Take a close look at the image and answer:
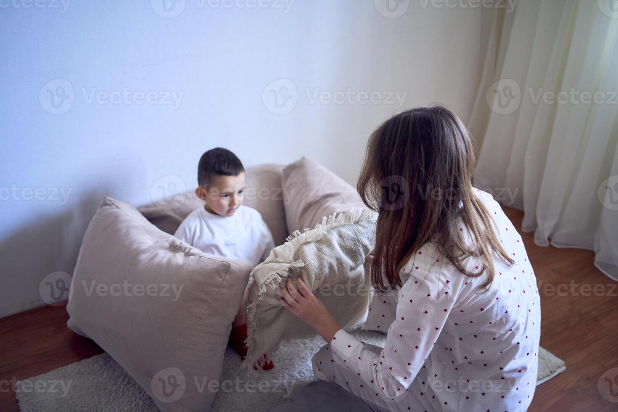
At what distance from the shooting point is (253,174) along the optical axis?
1.89m

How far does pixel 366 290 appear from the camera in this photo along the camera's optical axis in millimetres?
1366

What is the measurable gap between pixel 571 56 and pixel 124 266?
7.18 ft

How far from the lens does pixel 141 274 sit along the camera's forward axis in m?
1.26

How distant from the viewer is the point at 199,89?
67.9 inches

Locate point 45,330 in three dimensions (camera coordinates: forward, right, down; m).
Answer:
(1.58, -0.95, 0.45)

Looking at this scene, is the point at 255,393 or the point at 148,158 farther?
the point at 148,158

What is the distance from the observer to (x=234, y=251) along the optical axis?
1.64 meters

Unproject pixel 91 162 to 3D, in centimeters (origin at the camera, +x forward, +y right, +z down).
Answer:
(160, -80, -16)

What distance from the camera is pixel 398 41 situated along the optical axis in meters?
2.21

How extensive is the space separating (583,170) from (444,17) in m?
1.05

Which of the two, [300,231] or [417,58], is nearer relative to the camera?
[300,231]

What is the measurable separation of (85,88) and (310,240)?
0.98 meters

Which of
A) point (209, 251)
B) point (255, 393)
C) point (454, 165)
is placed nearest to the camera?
point (454, 165)

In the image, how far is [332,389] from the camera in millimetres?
1170

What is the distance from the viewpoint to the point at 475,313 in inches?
37.5

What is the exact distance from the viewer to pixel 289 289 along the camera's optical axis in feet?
3.72

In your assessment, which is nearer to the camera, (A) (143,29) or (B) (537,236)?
(A) (143,29)

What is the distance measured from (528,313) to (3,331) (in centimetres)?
171

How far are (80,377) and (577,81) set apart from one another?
8.02 ft

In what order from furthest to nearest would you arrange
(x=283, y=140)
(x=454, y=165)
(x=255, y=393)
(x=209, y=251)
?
(x=283, y=140), (x=209, y=251), (x=255, y=393), (x=454, y=165)

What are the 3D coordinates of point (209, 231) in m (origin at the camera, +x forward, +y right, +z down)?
(1.59, -0.36, 0.09)

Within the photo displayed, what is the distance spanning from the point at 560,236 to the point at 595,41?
0.94 m
